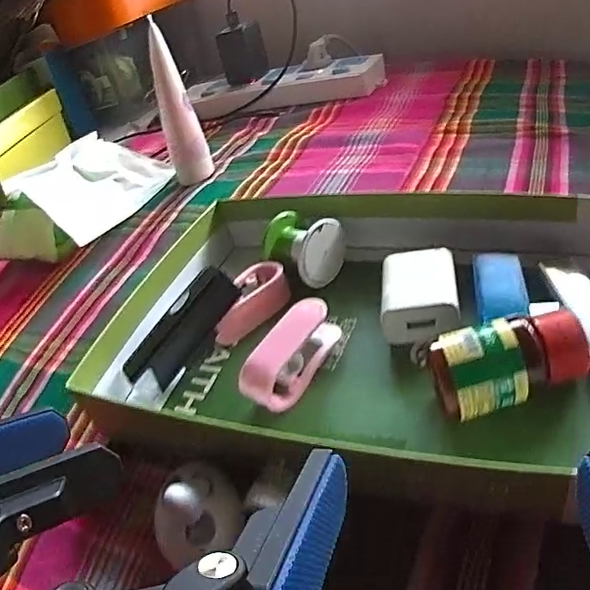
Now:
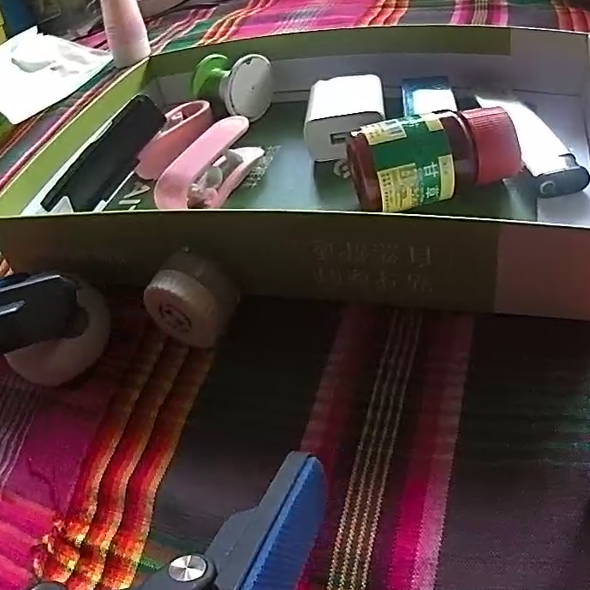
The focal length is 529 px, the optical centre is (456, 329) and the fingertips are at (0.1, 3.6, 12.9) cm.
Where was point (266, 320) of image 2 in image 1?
[355, 521]
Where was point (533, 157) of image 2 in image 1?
out of view
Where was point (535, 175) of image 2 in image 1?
out of view
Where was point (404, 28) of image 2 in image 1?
[471, 191]
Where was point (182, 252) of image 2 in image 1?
[277, 465]
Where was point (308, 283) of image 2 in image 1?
[394, 491]
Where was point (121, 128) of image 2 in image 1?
[198, 302]
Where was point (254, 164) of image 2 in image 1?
[333, 348]
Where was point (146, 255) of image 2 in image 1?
[237, 451]
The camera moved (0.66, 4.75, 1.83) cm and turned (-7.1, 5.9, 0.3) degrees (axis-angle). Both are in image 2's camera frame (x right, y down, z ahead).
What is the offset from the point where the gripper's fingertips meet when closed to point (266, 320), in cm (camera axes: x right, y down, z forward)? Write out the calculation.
Match in image 1: (355, 521)
Lens distortion: too large to triangulate
Depth by eye ≈ 15.5 cm
Right of the camera ≈ -5.8 cm
Down from the camera ≈ -0.3 cm
Offset = (right, down, depth) - fingertips = (-5.8, -0.3, 15.5) - (0.1, 3.6, 12.9) = (-5.9, -3.9, 2.6) cm
Would the fingertips close on that exact spot? no
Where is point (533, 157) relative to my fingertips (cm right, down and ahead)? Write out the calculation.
Match in image 1: out of view, so can't triangulate
Depth by eye ≈ 18.6 cm
Right of the camera ≈ 2.8 cm
Down from the camera ≈ -6.3 cm
Offset = (right, down, depth) - fingertips = (2.8, -6.3, 18.6) - (0.1, 3.6, 12.9) = (2.7, -9.9, 5.7) cm
Would the fingertips close on that exact spot? no
